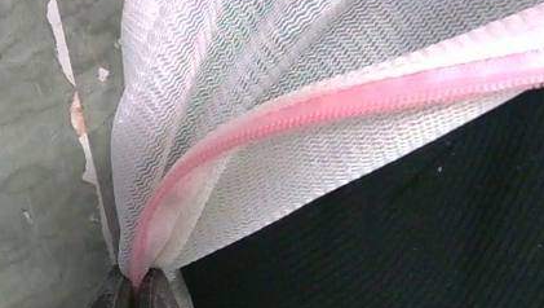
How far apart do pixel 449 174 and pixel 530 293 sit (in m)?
0.032

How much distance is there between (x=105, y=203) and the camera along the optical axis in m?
0.141

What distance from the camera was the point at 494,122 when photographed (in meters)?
0.144

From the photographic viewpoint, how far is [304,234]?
0.466 feet

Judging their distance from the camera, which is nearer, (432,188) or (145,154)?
(145,154)

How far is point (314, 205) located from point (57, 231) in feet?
0.213

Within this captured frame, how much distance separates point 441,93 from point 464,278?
5.4 centimetres

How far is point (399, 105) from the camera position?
0.359 feet

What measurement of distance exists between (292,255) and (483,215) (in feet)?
0.149

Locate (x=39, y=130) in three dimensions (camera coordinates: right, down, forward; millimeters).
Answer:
(-56, -6, 128)

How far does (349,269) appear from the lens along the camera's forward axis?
141 millimetres

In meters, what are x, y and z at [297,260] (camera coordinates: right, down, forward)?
(0.006, 0.027, 0.142)

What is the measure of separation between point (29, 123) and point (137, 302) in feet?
0.166

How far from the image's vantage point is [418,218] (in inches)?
5.68

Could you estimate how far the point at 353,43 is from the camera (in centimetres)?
12.2

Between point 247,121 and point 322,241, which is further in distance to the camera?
point 322,241

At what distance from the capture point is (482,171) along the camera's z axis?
0.474 ft

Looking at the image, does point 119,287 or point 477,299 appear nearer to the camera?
point 119,287

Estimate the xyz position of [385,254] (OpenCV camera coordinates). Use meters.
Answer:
(0.027, 0.025, 0.142)

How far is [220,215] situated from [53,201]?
4.2 centimetres

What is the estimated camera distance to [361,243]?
0.465ft
